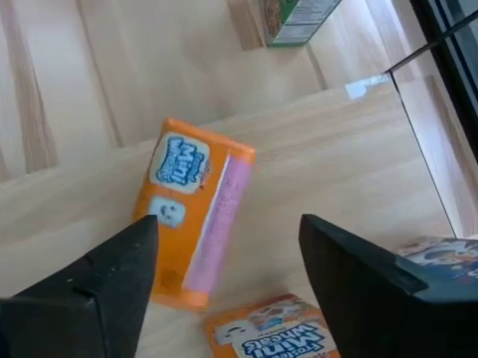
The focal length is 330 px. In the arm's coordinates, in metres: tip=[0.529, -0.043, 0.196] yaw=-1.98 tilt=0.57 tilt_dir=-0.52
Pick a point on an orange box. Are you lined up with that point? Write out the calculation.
Orange box: at (192, 210)
Spot straight below the gripper: (228, 236)
Gap right in the picture ≈ -0.014 m
Gap up in the picture ≈ 0.010 m
Picture right, in the arm's axes = (cos(yaw), sin(yaw)) = (cos(-1.98), sin(-1.98)) = (-0.398, -0.917)
Picture up, in the arm's axes = (-sin(yaw), cos(yaw)) = (0.917, -0.398)
Move = gap right · picture right + gap up · picture up = -0.014 · (-0.398, -0.917) + 0.010 · (0.917, -0.398) = (0.015, 0.009) m
New position = tip + move = (0.529, -0.043) + (0.015, 0.009) = (0.544, -0.034) m
Length of the move = √(0.015² + 0.009²) = 0.017 m
Lined up (within 0.02 m)? 0.017 < 0.02, so yes
